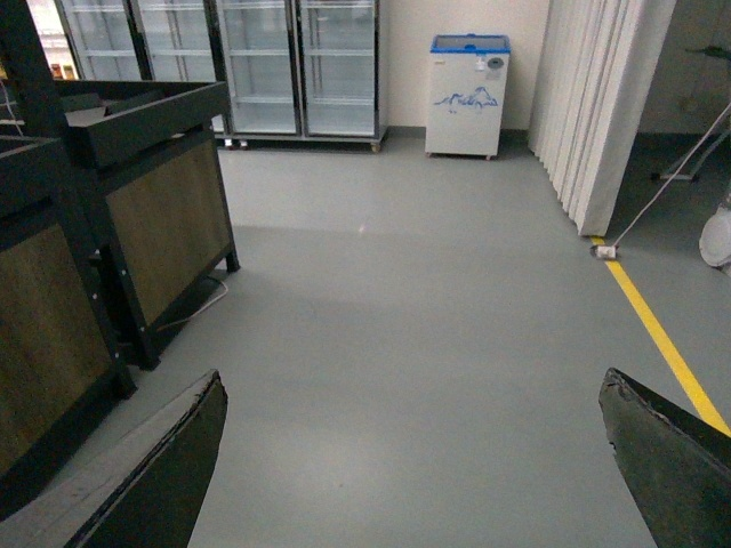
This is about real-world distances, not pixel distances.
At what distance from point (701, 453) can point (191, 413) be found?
0.089 meters

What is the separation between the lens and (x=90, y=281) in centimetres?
113.4

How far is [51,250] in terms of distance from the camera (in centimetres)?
101.7

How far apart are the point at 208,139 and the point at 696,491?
1.716 m

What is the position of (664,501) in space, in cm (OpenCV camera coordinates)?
(5.4, 4.0, 8.1)

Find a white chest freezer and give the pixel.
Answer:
(467,96)

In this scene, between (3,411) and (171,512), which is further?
(3,411)

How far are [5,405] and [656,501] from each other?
46.45 inches

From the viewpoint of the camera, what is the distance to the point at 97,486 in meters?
0.064

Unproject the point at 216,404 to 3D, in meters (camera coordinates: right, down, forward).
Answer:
(-0.032, 0.026, 0.095)

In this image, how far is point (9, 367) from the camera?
3.058 ft

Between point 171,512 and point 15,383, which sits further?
point 15,383

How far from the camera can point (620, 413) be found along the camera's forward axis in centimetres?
9.2

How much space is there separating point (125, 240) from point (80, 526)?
1.308 m

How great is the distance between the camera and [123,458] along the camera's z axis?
0.069 meters

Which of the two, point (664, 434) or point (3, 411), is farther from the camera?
point (3, 411)

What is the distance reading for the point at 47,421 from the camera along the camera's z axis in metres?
1.029

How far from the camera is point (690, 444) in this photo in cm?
7.5
